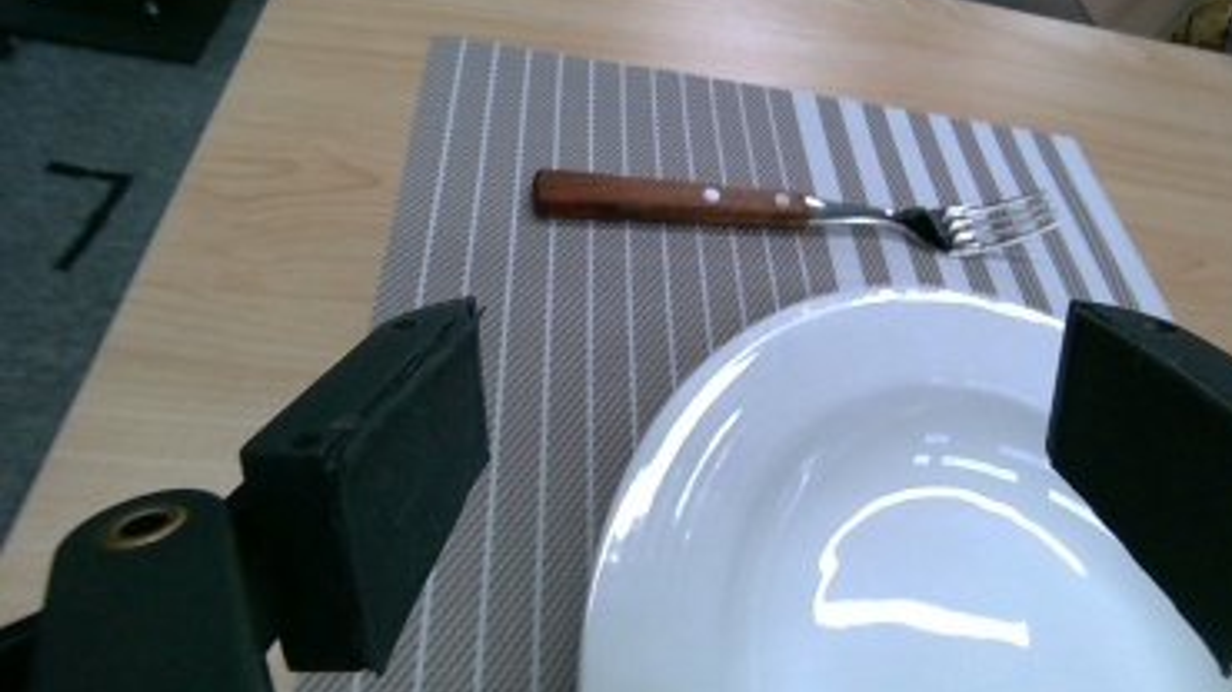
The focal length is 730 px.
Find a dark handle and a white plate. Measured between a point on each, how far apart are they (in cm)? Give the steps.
Dark handle: pixel (574, 194), depth ≈ 24.1 cm
White plate: pixel (854, 550), depth ≈ 19.2 cm
Offset across the image ≈ 13.2 cm
Depth offset = 24.1 - 19.2 = 4.9 cm
Distance = √(offset across the image² + depth offset²) = √(13.2² + 4.9²) = 14.1 cm
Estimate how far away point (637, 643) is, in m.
0.14
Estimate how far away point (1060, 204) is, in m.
0.32
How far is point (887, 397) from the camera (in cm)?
20.1
